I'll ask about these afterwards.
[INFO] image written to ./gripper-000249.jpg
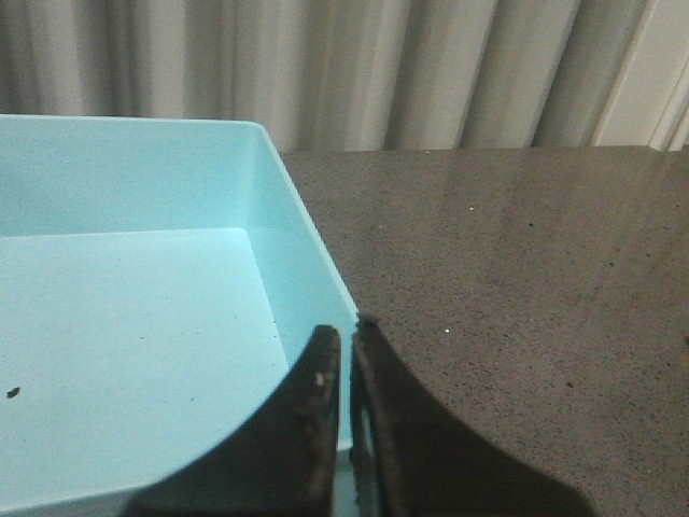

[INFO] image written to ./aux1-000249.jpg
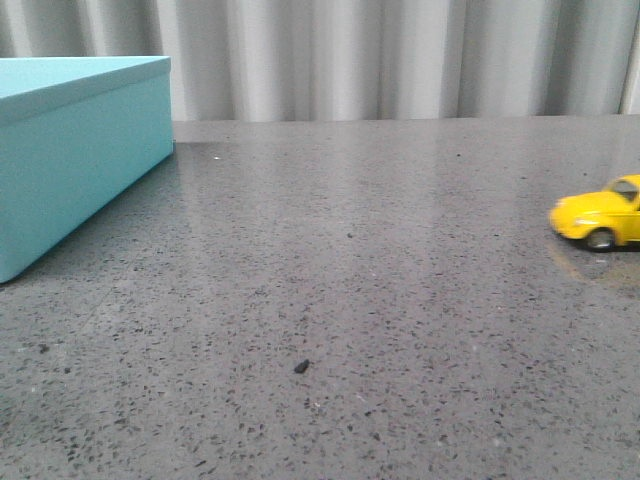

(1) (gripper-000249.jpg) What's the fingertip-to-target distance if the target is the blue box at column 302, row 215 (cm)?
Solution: ~20.2 cm.
